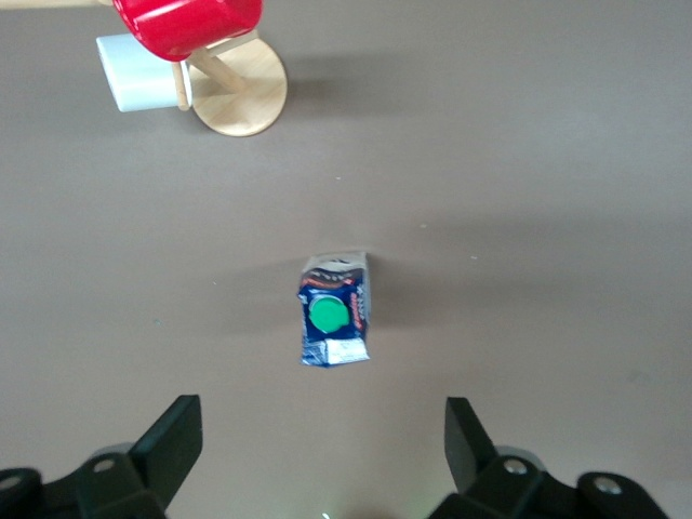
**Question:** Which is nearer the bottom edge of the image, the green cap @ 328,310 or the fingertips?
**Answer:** the fingertips

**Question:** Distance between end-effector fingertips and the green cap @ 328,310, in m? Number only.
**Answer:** 0.228

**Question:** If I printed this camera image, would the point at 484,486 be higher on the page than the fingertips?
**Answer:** no

